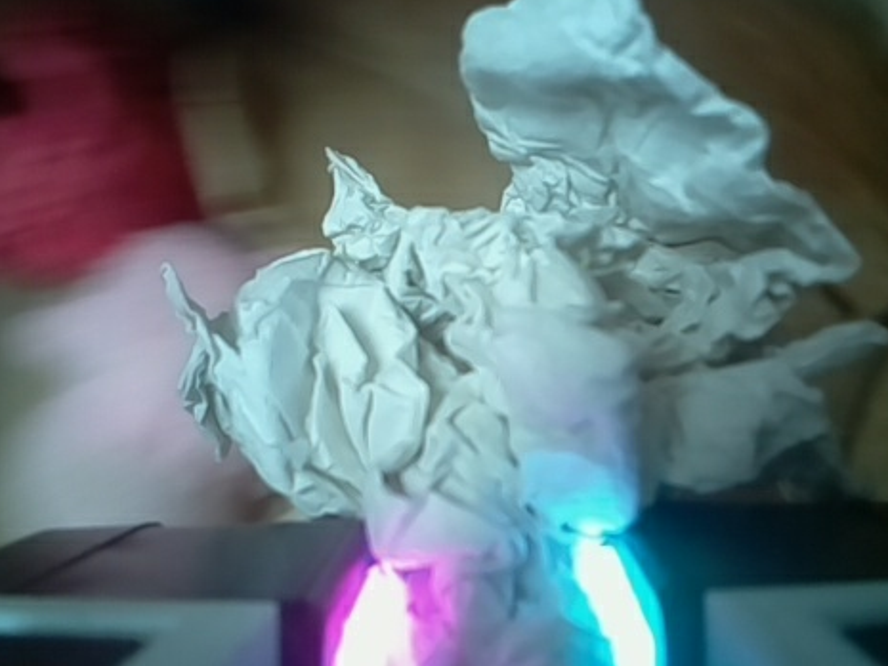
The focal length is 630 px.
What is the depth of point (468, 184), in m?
0.132
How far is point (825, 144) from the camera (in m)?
0.110
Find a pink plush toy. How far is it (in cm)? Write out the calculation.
Location: (31, 191)
Edge pixels: (5, 19), (65, 280)
Apparent size = sqrt((65 - 5)^2 + (280 - 19)^2) = 268 px
True size: about 4.4 cm
Distance from the camera = focal length * true size / apparent size = 630 * 4.4 / 268 = 10.3 cm
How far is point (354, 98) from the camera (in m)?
0.137
